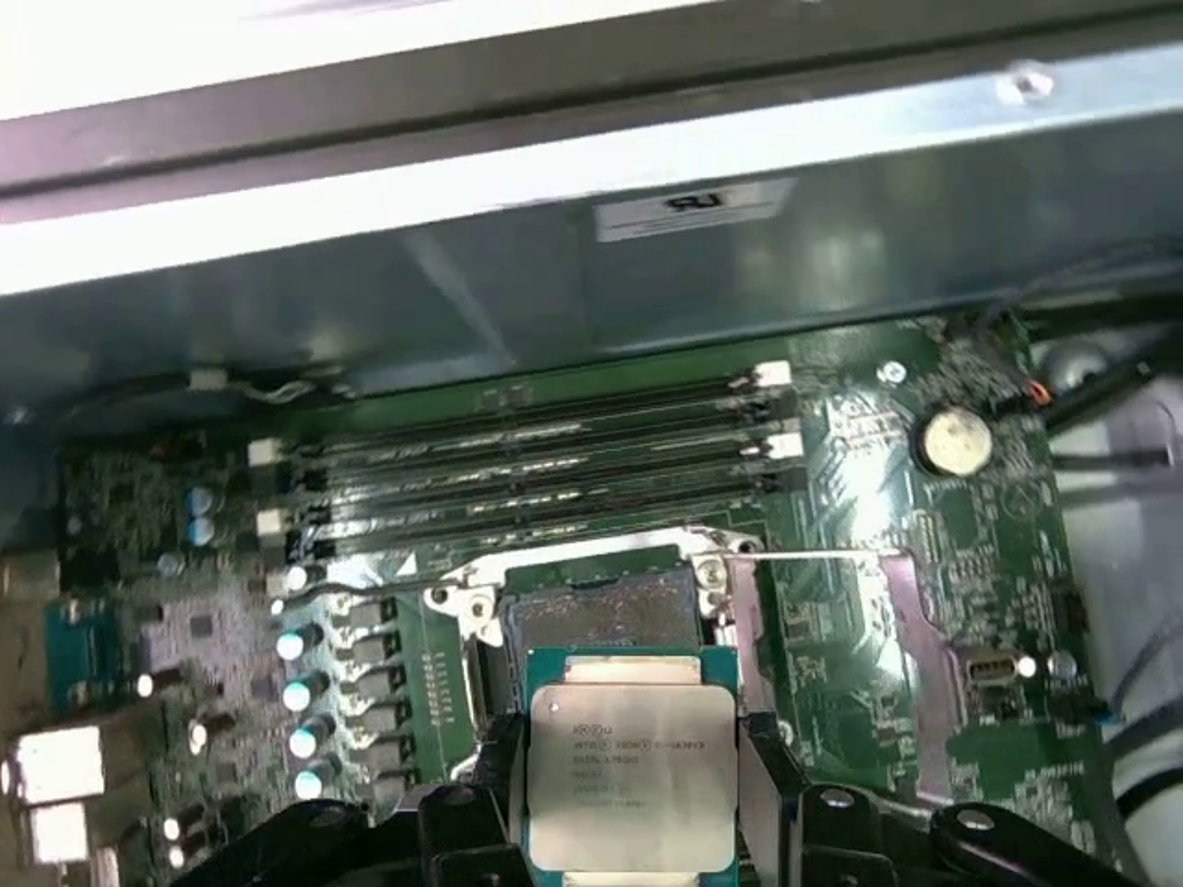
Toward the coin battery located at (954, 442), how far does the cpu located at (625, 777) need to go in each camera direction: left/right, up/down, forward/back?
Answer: right by 101 millimetres, up by 70 millimetres, forward by 66 millimetres
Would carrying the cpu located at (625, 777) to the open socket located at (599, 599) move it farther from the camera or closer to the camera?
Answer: farther
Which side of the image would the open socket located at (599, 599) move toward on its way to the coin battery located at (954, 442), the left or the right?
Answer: right
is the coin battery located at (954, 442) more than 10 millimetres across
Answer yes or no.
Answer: yes
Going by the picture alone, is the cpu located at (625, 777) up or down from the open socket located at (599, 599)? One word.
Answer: down
